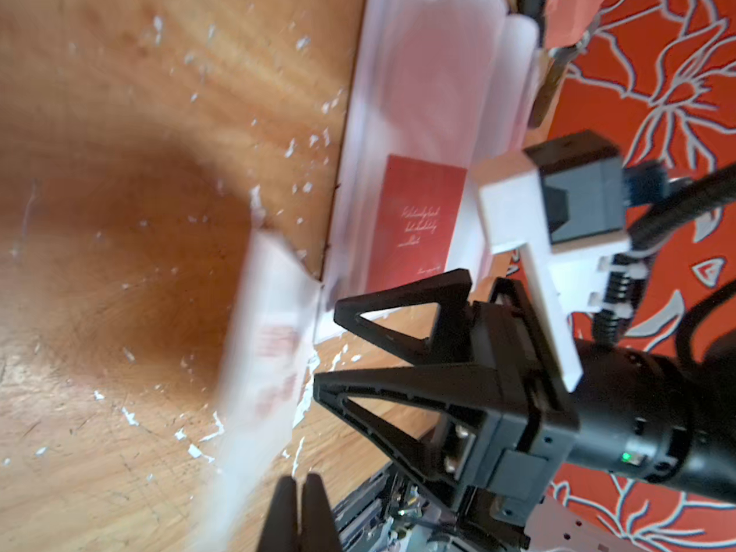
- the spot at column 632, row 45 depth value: 74 cm.
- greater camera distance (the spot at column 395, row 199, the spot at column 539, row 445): The spot at column 395, row 199.
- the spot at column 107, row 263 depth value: 12 cm.
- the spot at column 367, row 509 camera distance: 43 cm.
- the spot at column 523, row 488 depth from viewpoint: 19 cm.
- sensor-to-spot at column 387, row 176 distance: 26 cm.
